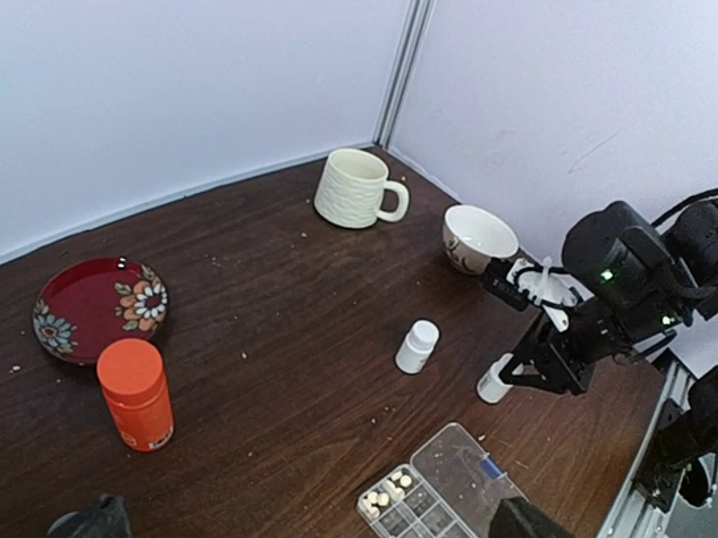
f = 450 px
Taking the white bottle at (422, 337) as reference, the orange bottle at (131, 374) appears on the left side in the photo.
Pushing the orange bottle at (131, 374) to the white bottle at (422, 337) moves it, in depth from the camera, farther
